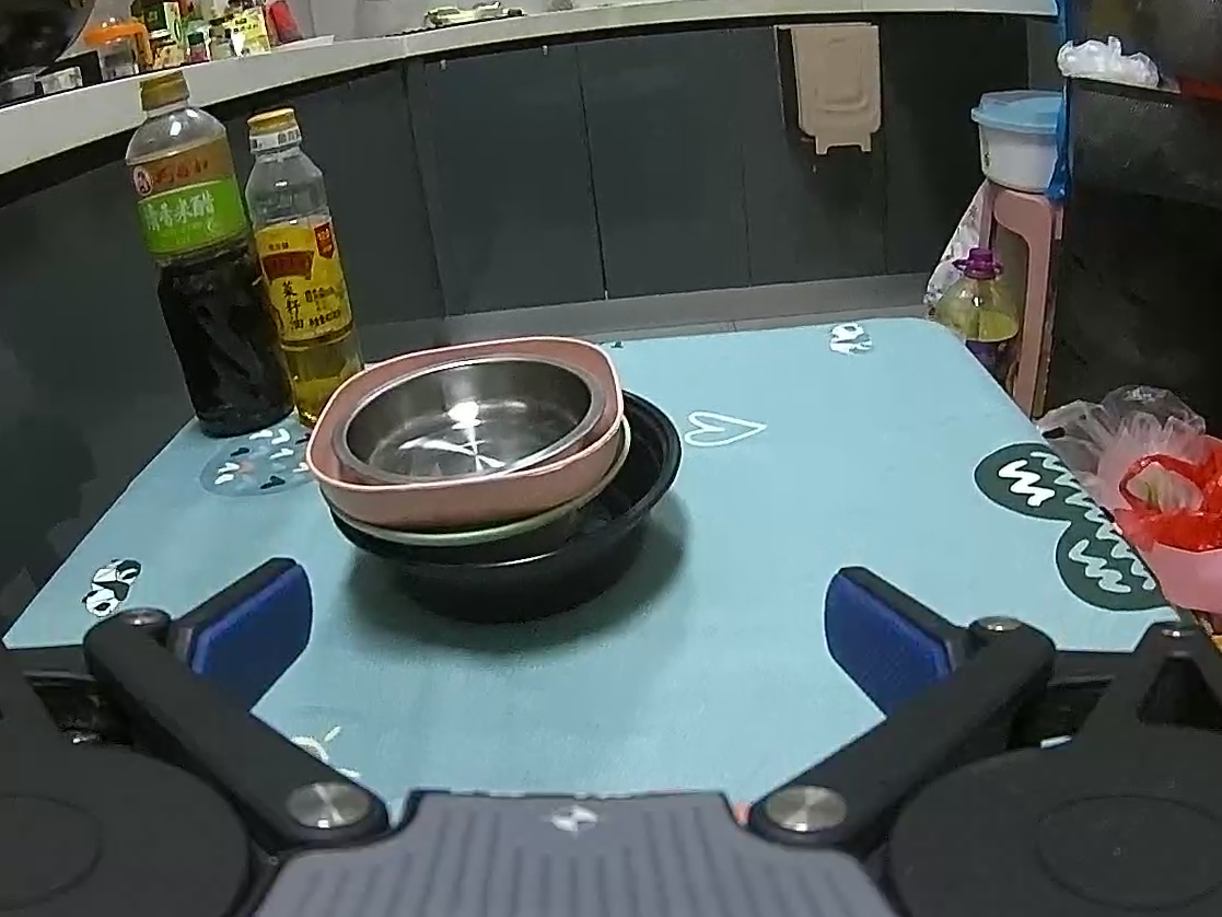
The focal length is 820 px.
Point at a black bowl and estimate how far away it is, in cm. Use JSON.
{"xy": [478, 584], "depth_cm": 32.6}
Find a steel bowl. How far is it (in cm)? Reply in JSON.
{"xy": [484, 416], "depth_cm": 41.2}
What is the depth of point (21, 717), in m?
0.06
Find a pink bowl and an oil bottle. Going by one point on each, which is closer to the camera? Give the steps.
Pink bowl: pixel (472, 500), depth ≈ 30.9 cm
Oil bottle: pixel (289, 204), depth ≈ 48.8 cm
Comparison: 30.9 < 48.8
Closer: pink bowl
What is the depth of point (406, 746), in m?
0.29
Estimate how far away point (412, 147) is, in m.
1.73
